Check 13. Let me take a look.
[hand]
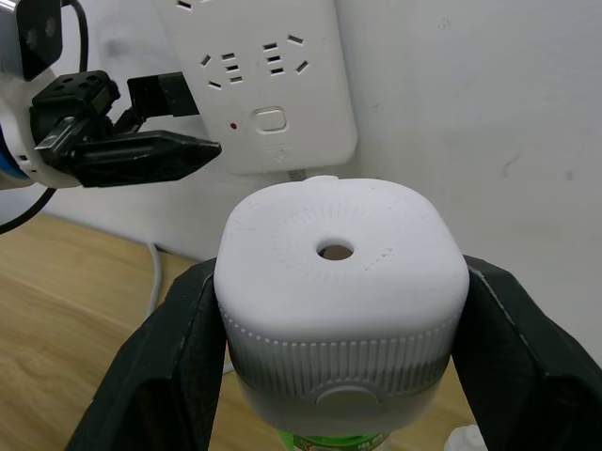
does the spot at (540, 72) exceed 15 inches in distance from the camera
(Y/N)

N

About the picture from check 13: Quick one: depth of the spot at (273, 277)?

That's 2.9 inches.

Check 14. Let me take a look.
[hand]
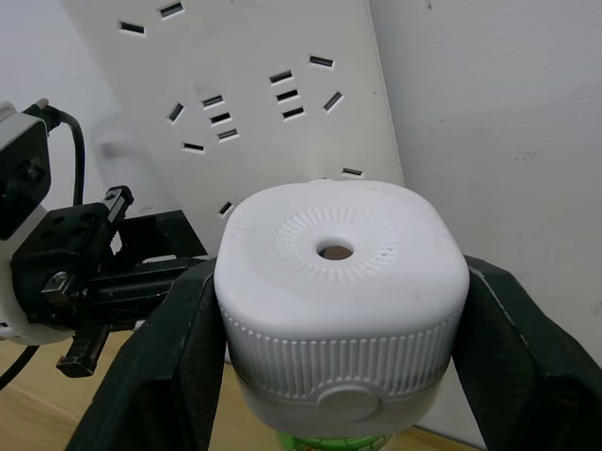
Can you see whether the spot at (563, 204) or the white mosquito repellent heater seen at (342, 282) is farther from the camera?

That's the spot at (563, 204).

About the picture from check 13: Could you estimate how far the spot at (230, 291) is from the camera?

Its depth is about 2.8 inches.

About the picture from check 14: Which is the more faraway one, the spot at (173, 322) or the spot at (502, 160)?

The spot at (502, 160) is farther.

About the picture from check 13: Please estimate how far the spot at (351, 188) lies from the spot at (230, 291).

Just about 1.7 inches.

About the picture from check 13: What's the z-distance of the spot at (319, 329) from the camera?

It's roughly 2.6 inches from the lens.

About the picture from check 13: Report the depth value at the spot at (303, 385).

About 2.8 inches.

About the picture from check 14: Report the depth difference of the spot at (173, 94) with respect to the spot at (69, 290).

Roughly -0.9 inches.

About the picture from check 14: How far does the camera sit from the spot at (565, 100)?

The depth is 5.1 inches.

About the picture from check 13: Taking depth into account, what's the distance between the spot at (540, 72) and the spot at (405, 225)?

The distance is about 5.9 inches.

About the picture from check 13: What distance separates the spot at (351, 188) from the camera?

3.8 inches from the camera.

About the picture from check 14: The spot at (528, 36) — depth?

About 4.9 inches from the camera.

